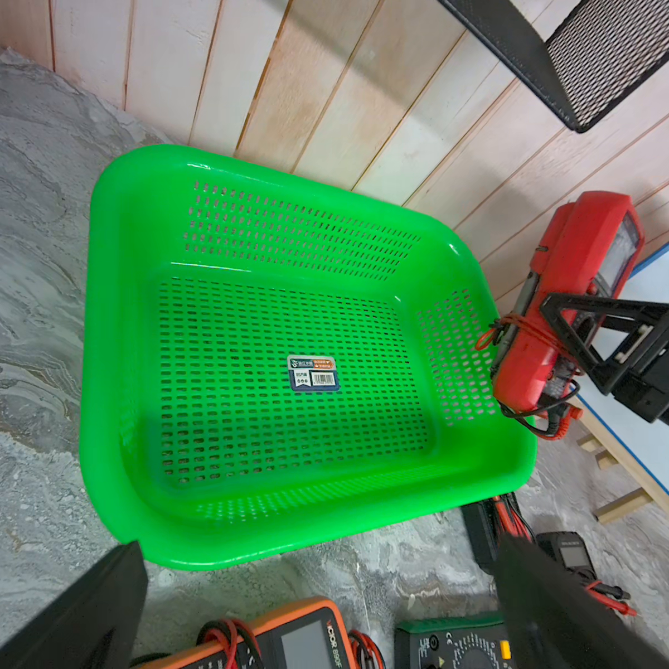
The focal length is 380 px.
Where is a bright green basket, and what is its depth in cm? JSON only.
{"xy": [249, 266], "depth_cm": 37.1}
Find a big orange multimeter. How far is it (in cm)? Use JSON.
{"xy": [301, 635], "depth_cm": 24.6}
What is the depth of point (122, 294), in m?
0.235
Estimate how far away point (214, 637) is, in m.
0.234
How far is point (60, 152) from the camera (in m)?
0.332
